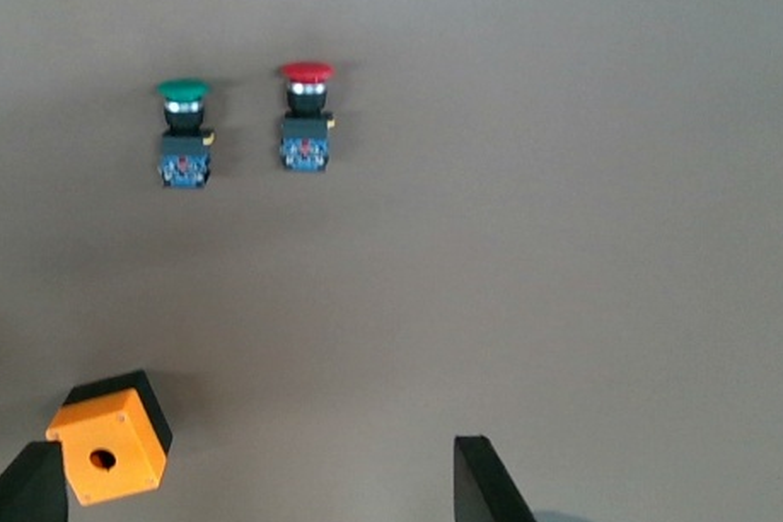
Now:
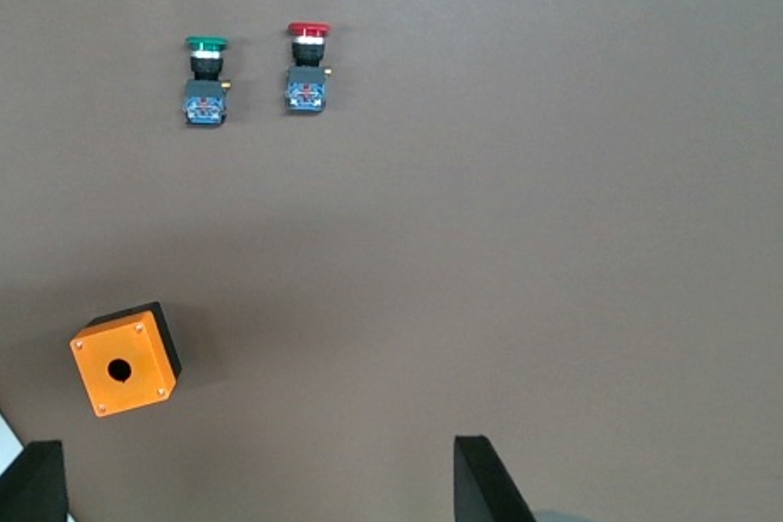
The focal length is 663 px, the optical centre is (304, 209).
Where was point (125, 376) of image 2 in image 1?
[109, 465]
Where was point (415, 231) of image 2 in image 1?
[430, 291]
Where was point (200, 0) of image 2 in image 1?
[172, 35]
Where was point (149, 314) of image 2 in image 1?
[133, 393]
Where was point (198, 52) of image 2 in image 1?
[173, 104]
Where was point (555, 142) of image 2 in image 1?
[594, 192]
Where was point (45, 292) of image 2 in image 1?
[15, 361]
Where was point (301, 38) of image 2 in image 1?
[297, 86]
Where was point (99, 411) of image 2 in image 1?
[84, 500]
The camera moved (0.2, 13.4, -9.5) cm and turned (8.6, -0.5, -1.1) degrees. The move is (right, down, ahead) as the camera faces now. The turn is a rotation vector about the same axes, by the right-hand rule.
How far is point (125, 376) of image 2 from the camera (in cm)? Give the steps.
Match in image 1: (109, 465)
Lens distortion: small
Corrected for the turn = (109, 465) rotated by (-8.6, 0.5, 1.1) degrees = (95, 582)
Disparity in y = 582 − 376 = 206 px
Pixels from centre = 582 − 209 = 373 px
Depth = (focal length × move down − pixels from centre × move ahead) ÷ disparity = (663 × 13.4 − 373 × (-9.5)) ÷ 206 = (8884.2 − (-3543.5)) ÷ 206 = 12427.7 ÷ 206 = 60.3 cm
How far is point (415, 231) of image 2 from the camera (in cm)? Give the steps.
Match in image 1: (430, 291)
Lens distortion: small
Corrected for the turn = (430, 291) rotated by (-8.6, 0.5, 1.1) degrees = (437, 398)
Disparity in y = 398 − 231 = 167 px
Pixels from centre = 398 − 209 = 189 px
Depth = (focal length × move down − pixels from centre × move ahead) ÷ disparity = (663 × 13.4 − 189 × (-9.5)) ÷ 167 = (8884.2 − (-1795.5)) ÷ 167 = 10679.7 ÷ 167 = 64.0 cm
